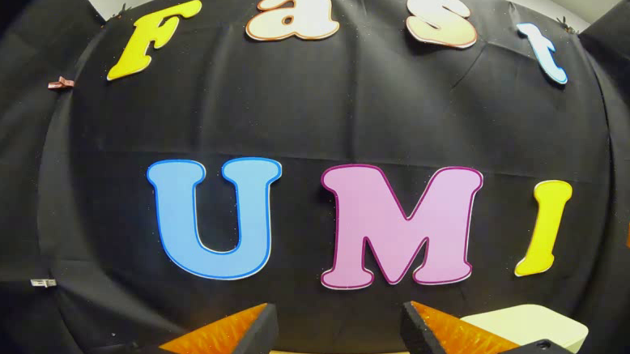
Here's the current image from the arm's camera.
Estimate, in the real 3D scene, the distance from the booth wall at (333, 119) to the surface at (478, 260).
Approximately 45.8 cm.
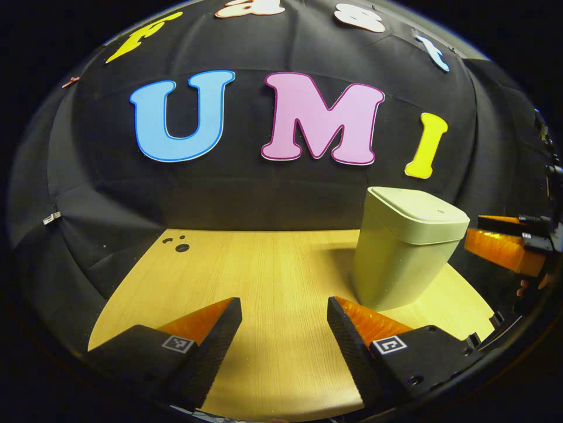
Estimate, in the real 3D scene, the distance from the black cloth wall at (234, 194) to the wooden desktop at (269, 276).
Approximately 30.1 cm.
